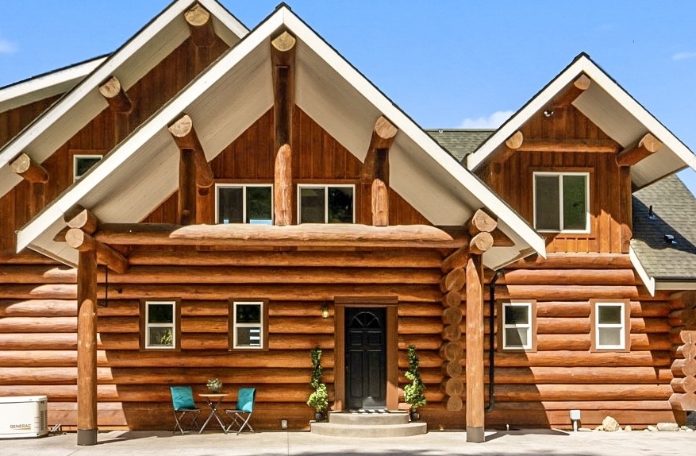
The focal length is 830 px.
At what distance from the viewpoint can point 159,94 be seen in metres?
16.3

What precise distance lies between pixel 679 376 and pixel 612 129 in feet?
16.7

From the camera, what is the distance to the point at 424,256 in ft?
52.5

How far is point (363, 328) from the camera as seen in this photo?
16.2 metres

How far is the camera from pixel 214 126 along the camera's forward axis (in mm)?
14272

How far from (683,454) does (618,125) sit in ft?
22.4

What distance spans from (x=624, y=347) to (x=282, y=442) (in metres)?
7.41

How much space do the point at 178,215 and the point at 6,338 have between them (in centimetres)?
453

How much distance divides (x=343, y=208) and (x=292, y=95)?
2.94 m

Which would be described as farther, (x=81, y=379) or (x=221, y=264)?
(x=221, y=264)

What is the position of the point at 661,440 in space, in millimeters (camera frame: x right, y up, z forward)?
(5465, -3706, 14636)

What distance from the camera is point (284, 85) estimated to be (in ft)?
42.5

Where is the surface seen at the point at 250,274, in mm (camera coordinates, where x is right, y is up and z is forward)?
(-1888, -892, 15882)

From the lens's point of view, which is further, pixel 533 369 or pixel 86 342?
pixel 533 369

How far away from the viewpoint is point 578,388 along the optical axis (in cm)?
1669

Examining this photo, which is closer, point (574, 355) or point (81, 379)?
point (81, 379)

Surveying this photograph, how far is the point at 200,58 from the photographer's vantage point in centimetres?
1637

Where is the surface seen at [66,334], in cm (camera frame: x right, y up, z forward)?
(-540, -202, 1567)

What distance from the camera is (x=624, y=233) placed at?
1689 cm

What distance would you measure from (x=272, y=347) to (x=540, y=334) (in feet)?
17.6

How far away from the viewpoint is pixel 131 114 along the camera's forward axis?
16.0 m
